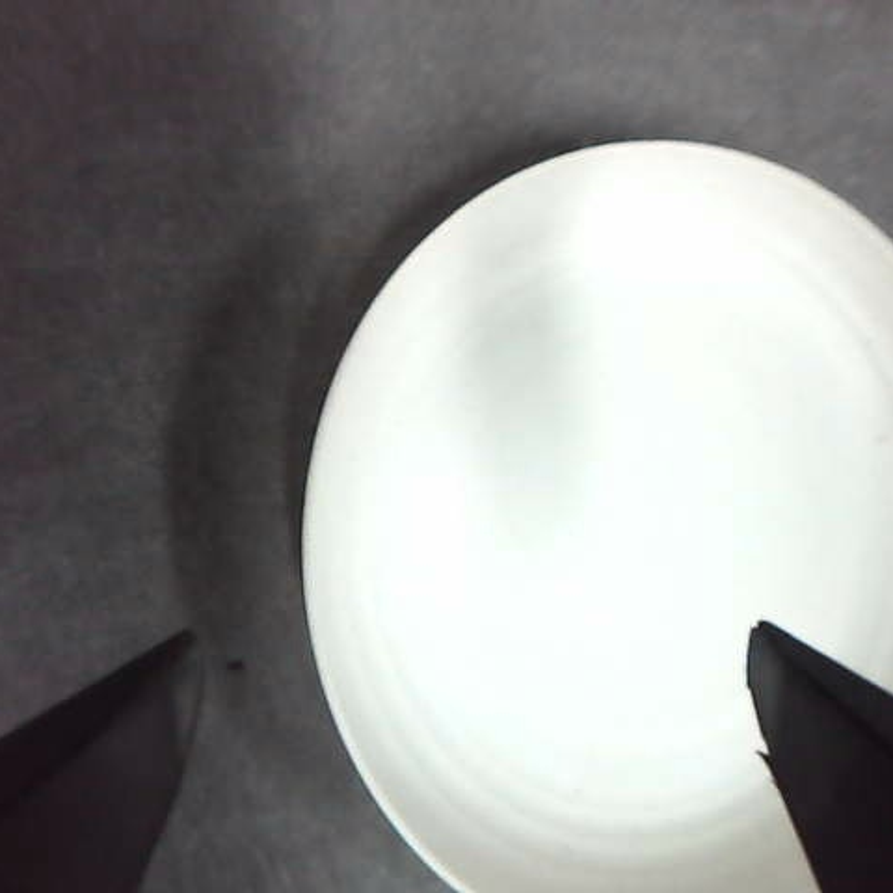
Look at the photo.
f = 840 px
Prompt: Quick check: fingertips to the white plate seen at <657, 404>, along the approach axis, how far, in cm? Format: JSON
Response: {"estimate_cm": 12.4}

Prompt: How much do the fingers need to go left or right to get in line with the white plate seen at <657, 404>, in cm? Format: JSON Count right as positive.
Response: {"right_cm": 5.0}

